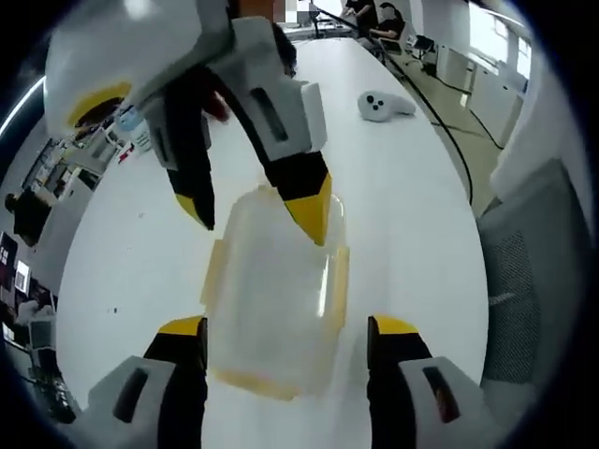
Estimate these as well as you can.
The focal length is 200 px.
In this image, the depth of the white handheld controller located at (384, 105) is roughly 0.296 metres.
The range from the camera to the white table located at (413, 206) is 0.232 metres.
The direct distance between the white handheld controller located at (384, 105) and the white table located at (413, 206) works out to 0.213 metres.
